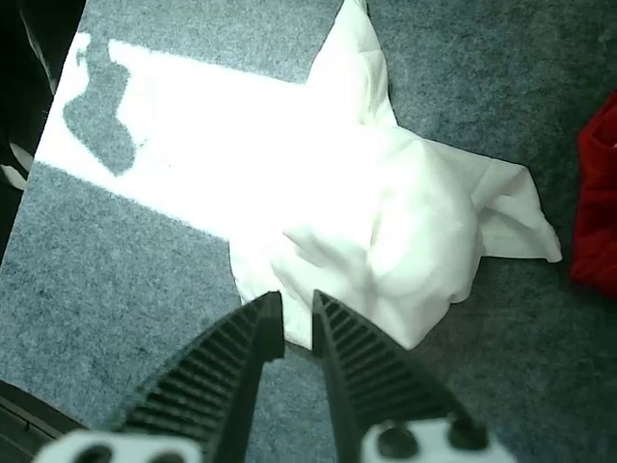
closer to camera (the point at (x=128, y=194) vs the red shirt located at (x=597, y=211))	The red shirt located at (x=597, y=211)
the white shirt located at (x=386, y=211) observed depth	0.247 metres
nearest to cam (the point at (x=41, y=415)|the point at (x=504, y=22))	The point at (x=504, y=22)
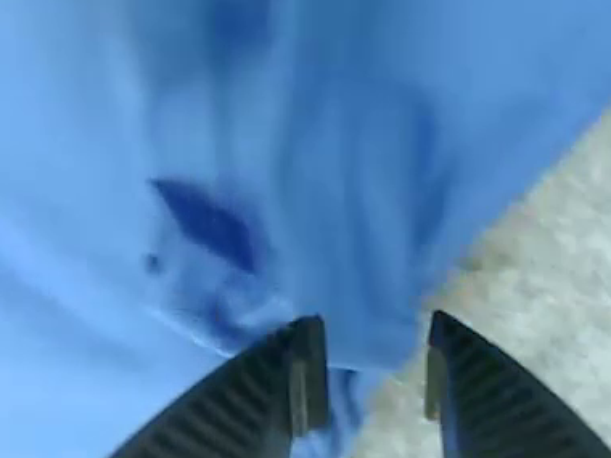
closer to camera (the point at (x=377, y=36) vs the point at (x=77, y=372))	The point at (x=377, y=36)
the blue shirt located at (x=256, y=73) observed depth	0.156 metres
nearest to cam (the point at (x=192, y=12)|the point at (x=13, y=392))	The point at (x=192, y=12)
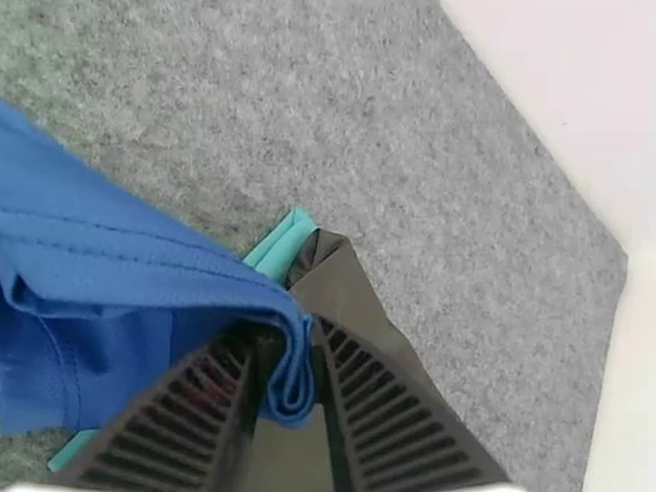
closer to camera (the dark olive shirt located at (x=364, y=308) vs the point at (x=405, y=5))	The dark olive shirt located at (x=364, y=308)
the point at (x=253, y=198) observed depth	0.310 metres
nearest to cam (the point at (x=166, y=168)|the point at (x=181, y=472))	The point at (x=181, y=472)
